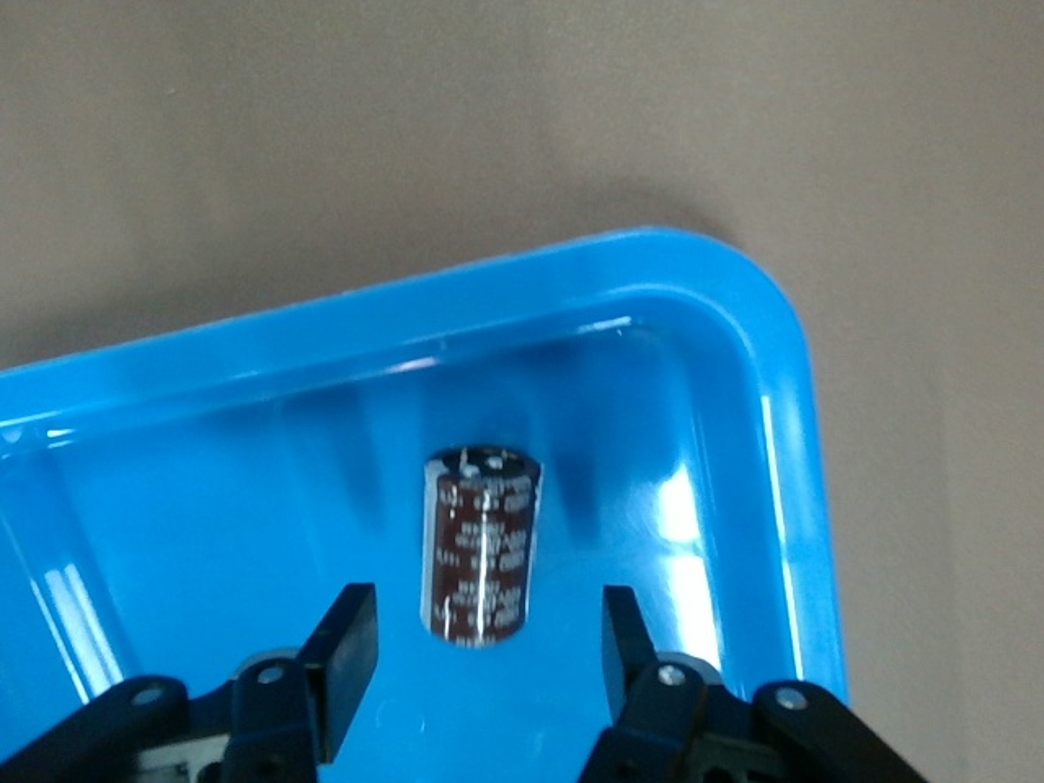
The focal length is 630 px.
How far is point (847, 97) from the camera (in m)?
0.153
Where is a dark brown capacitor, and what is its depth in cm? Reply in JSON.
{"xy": [480, 547], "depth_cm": 15.5}
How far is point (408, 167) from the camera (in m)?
0.166
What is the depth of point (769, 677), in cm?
17.0
